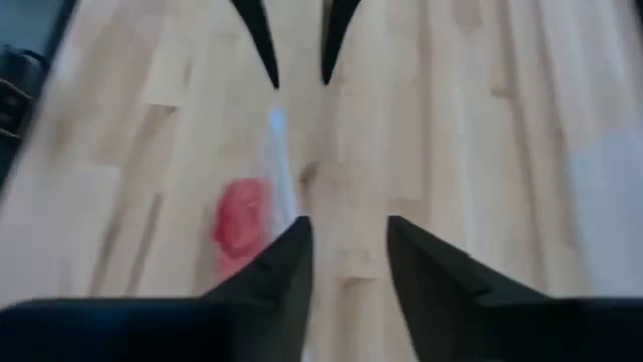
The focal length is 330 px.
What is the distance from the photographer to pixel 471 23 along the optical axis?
16.72 inches

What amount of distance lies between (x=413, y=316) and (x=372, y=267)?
0.787 feet

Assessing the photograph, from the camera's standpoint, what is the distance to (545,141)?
381mm

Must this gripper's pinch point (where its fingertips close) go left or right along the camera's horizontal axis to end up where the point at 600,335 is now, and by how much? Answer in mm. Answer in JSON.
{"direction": "right", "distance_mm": 19}

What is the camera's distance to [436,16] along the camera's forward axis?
0.423 m

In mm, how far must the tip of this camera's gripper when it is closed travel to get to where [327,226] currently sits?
219

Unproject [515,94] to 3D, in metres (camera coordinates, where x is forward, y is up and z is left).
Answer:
(0.397, 0.105, -0.239)

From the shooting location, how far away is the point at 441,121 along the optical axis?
37.5cm

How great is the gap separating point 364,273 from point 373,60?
24.6cm

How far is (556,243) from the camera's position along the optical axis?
343 millimetres

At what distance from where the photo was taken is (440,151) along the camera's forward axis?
0.364 m

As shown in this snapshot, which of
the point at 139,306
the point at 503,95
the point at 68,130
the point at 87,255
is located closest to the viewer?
the point at 139,306

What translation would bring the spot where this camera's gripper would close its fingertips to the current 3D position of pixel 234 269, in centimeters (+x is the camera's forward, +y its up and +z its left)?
(19.2, -6.5, 9.0)

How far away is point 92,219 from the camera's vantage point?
30.6cm

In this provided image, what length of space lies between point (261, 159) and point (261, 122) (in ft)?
0.142

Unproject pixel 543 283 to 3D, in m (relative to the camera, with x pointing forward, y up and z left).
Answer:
(0.329, -0.105, -0.226)

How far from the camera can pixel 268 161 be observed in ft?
1.120

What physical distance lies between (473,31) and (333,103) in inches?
8.62

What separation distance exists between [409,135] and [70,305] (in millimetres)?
360

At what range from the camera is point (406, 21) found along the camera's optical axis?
415 millimetres

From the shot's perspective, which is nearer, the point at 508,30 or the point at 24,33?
the point at 24,33

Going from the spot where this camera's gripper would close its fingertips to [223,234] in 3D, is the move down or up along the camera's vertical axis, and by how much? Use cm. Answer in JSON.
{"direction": "down", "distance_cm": 3.2}

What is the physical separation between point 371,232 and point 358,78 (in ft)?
0.590

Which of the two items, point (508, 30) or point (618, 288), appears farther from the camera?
point (508, 30)

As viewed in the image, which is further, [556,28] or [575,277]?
[556,28]

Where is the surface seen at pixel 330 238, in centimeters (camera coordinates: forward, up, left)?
(32.3, -5.8, -0.9)

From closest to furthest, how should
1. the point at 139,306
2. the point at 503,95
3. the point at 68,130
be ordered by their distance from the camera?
the point at 139,306
the point at 68,130
the point at 503,95
